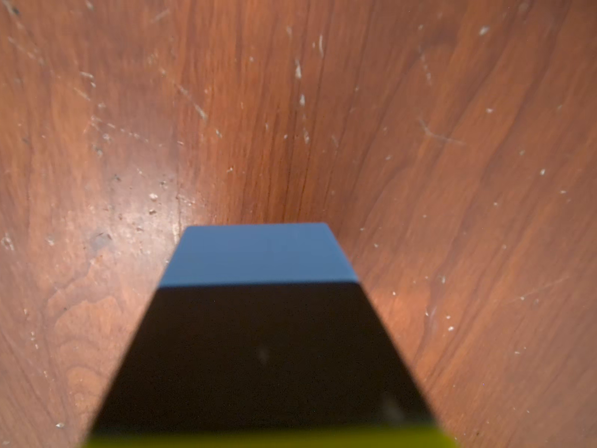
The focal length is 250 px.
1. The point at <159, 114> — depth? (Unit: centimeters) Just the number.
6.8
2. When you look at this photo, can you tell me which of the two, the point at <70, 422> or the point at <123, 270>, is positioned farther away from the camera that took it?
point at <70, 422>
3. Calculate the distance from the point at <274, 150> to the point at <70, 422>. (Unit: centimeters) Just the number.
16.6
